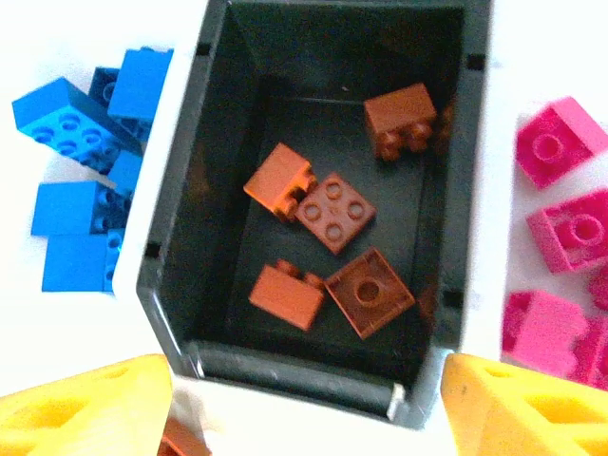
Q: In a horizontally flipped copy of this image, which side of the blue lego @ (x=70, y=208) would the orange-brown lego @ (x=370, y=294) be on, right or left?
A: left
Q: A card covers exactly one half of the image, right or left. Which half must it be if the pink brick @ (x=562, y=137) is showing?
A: left
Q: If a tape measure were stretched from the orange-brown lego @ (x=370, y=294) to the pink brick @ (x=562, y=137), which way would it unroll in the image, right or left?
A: right
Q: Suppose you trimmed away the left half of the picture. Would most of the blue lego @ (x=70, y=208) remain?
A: no
